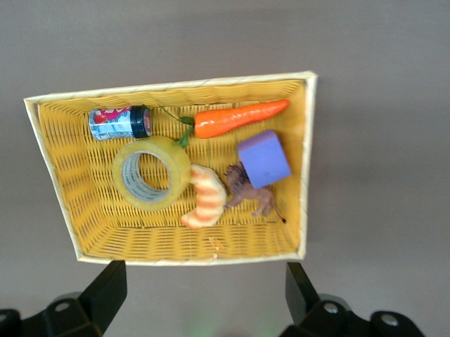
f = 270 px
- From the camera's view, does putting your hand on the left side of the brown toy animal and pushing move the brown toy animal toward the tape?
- No
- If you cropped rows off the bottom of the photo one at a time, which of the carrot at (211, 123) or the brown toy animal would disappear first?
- The brown toy animal
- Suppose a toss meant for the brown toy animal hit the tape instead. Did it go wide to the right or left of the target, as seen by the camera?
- Left
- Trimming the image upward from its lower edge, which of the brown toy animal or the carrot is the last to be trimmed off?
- The carrot
